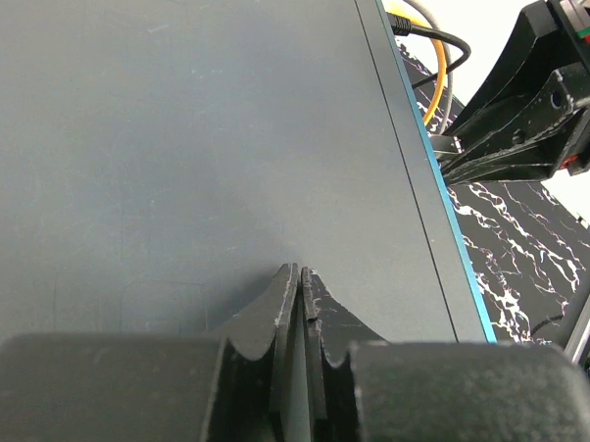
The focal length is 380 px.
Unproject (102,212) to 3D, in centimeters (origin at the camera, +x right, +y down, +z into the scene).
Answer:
(-7.0, -0.3, 13.9)

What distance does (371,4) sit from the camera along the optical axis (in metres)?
0.244

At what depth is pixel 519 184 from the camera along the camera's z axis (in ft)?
2.195

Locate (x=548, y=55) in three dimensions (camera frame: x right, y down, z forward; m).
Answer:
(0.132, -0.087, 0.196)

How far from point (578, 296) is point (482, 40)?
472 mm

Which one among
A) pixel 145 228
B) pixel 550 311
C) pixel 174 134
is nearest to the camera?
pixel 145 228

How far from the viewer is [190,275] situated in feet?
0.469

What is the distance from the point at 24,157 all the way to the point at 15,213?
0.073 feet

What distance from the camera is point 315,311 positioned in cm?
9.6

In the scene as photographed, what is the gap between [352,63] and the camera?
0.216 metres

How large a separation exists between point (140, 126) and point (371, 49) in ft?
0.467

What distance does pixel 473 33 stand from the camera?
0.669 m

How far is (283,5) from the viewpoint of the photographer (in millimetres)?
220

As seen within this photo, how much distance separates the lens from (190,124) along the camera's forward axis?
17.0 cm

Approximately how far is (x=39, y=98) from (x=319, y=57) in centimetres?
13.5

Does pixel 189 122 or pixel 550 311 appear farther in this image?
pixel 550 311

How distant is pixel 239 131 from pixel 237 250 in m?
0.057

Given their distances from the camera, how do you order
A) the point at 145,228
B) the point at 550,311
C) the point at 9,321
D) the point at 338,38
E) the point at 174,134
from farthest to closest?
the point at 550,311, the point at 338,38, the point at 174,134, the point at 145,228, the point at 9,321

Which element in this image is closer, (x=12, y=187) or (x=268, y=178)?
(x=12, y=187)

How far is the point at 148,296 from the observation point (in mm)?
134

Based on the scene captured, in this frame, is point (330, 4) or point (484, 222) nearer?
point (330, 4)

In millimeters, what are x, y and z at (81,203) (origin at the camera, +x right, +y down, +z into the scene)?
(-76, -6, 137)

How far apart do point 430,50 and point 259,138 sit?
66.9 cm
